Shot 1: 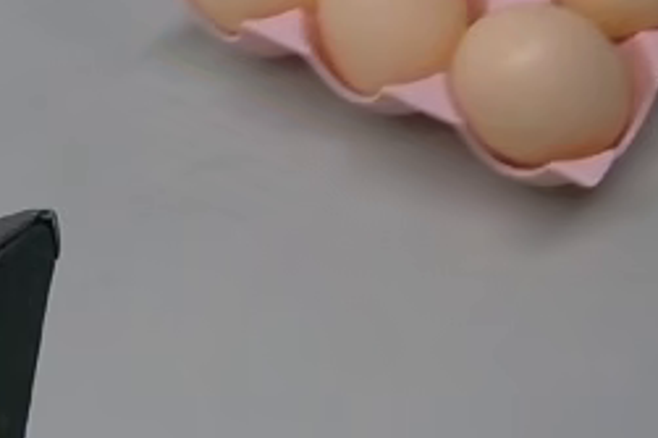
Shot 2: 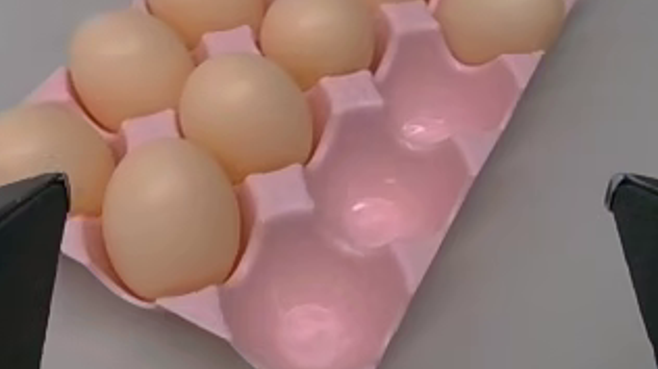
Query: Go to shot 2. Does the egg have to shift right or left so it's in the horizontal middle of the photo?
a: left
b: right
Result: b: right
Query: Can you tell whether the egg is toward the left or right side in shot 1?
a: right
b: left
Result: a: right
